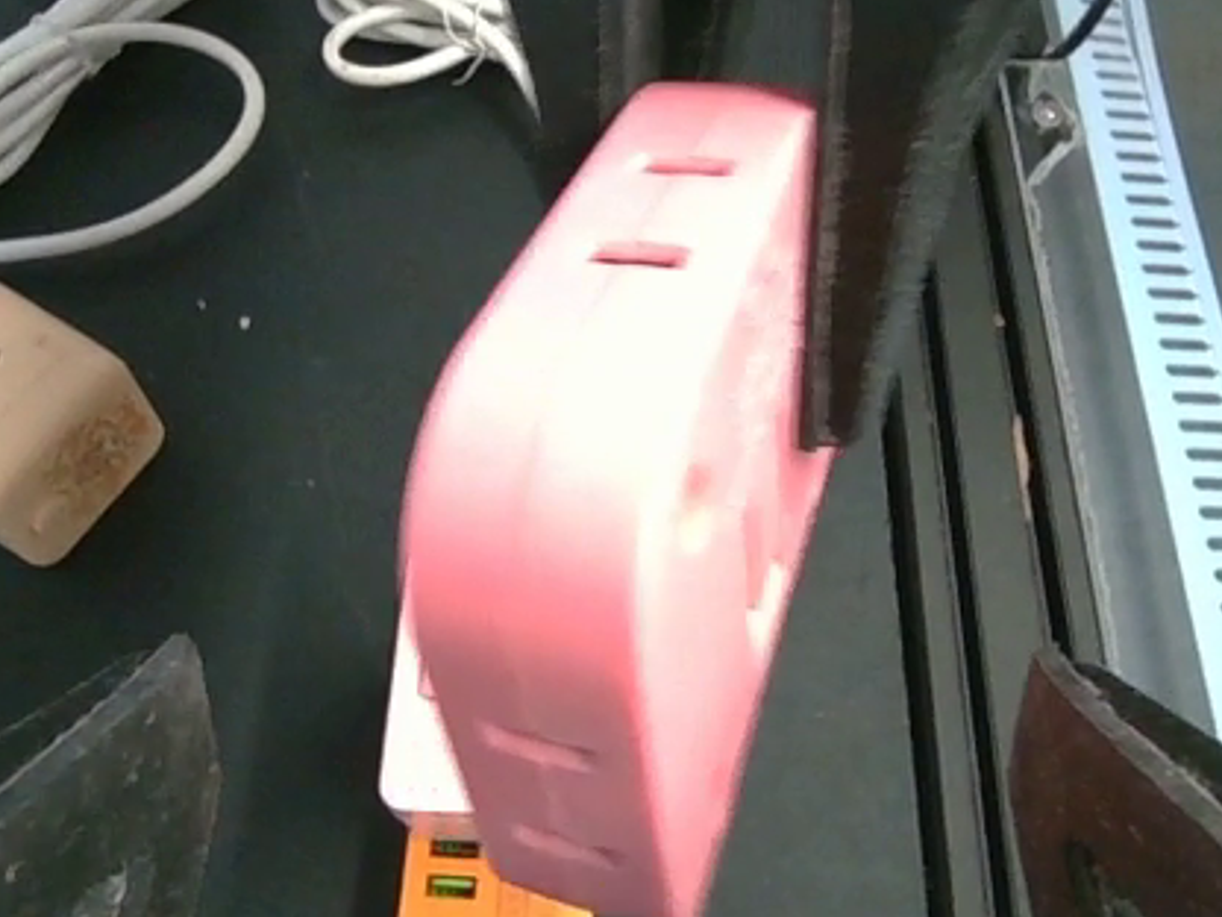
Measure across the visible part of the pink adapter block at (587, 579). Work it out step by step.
True size ≈ 6.7 cm
Opposite edges: (504, 874), (727, 87)
Size in the image = √((727 − 504)² + (874 − 87)²) = 818 px
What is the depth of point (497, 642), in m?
0.073
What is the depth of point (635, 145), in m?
0.096
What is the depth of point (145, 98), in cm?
45.4
